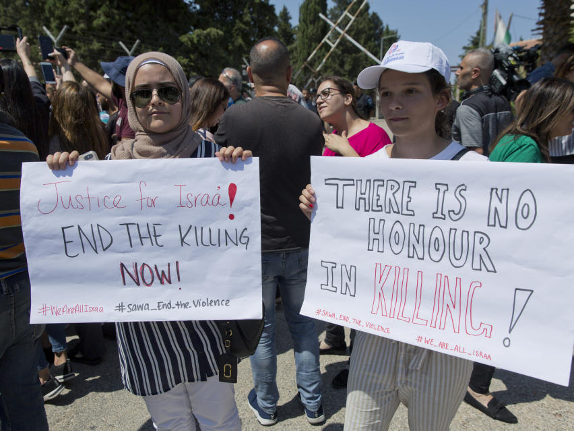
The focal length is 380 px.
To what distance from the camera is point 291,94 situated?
7284mm

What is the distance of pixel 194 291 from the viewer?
5.16 feet

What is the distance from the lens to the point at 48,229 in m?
1.54

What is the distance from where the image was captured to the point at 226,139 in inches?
85.9

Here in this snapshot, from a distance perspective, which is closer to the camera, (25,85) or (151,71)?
(151,71)

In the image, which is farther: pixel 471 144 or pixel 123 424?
pixel 471 144

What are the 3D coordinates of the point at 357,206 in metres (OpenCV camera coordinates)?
(0.28, -0.04, 1.52)

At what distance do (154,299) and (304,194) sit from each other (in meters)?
0.75

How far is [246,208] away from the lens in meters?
1.55

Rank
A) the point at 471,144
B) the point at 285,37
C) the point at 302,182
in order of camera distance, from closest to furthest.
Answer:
the point at 302,182, the point at 471,144, the point at 285,37

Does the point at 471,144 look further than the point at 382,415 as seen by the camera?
Yes

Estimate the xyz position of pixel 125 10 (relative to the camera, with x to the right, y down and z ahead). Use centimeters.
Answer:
(-981, -1246, 2332)

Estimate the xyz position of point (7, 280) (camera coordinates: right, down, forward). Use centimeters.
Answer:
(-120, 28, 163)

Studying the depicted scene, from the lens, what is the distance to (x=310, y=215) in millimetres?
1662

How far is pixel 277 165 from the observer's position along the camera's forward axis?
2145mm

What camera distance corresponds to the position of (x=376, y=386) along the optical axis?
149cm

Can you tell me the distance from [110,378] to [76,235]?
1.88m

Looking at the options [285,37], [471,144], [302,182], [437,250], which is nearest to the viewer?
[437,250]

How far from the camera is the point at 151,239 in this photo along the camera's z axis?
1.57 m

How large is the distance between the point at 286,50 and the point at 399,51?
3.02ft

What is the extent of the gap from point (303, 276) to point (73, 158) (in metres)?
1.34

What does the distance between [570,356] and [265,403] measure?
1737mm

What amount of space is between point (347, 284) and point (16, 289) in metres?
1.42
